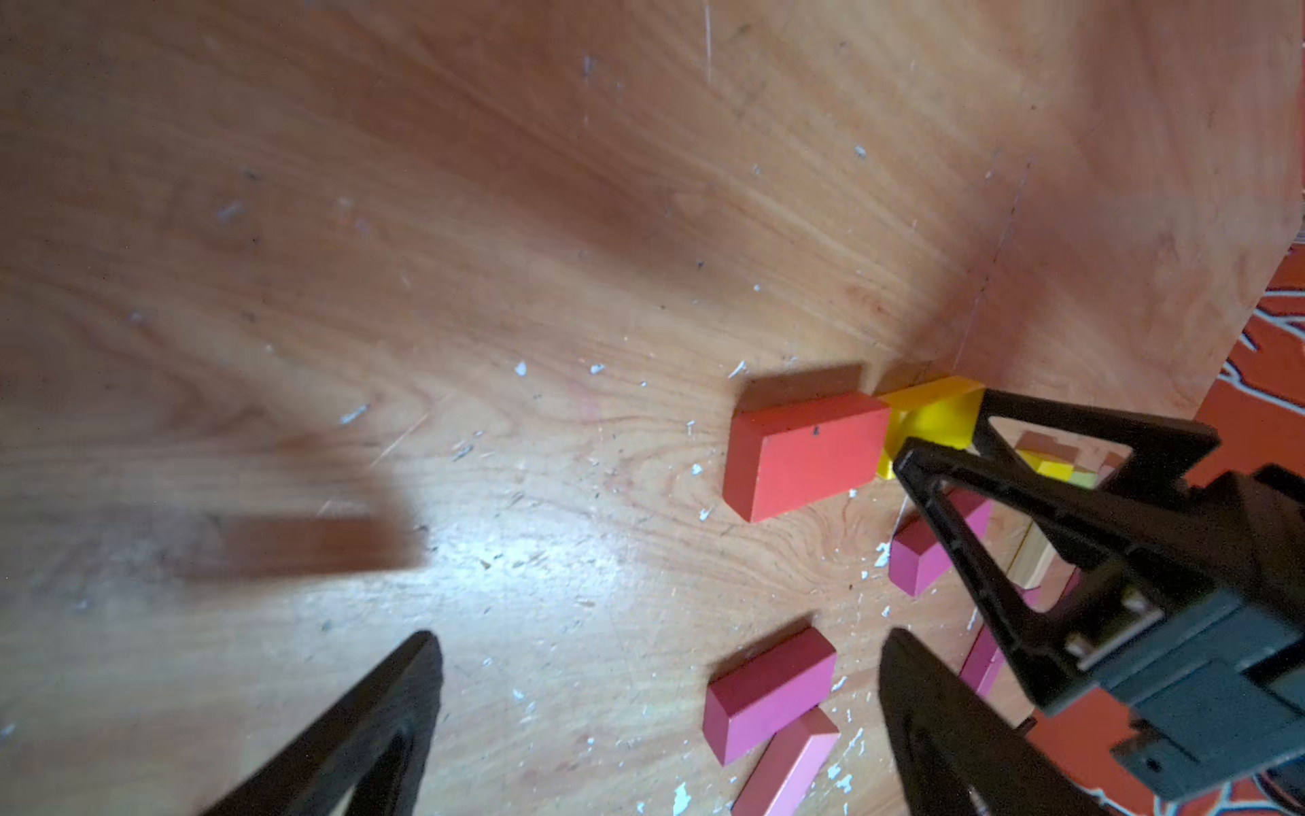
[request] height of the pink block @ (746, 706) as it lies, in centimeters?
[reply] 1.5
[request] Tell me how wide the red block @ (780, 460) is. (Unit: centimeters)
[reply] 3.1
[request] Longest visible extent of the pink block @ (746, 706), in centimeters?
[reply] 6.4
